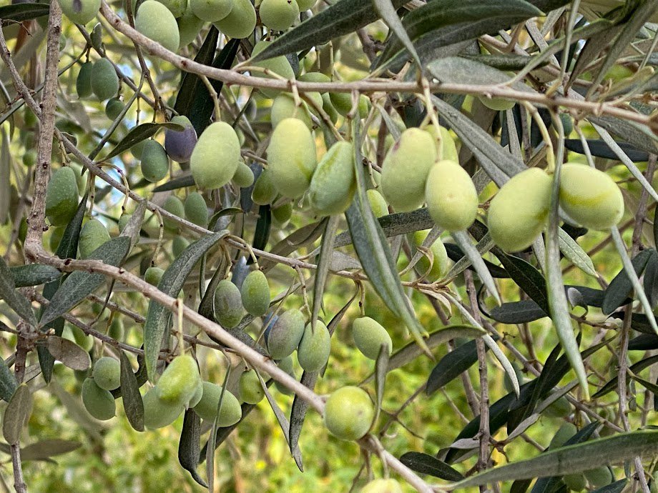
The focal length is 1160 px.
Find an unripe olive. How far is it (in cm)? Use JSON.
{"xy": [408, 169], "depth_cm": 30.0}
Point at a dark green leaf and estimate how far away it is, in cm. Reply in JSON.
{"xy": [172, 290], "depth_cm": 38.4}
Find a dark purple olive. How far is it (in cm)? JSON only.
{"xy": [180, 140], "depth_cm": 44.2}
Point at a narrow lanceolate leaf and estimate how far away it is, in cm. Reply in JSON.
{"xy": [377, 251], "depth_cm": 31.8}
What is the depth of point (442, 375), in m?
0.55
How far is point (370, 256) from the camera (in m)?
0.33
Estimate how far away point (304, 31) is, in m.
0.35
